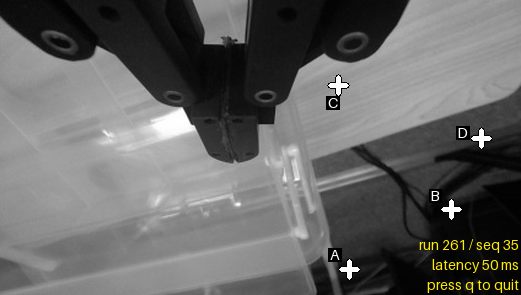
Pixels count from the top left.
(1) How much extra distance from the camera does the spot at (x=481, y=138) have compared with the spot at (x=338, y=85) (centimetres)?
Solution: 75.4
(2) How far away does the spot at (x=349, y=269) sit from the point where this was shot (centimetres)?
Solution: 157.8
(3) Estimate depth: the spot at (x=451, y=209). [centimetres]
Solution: 125.6
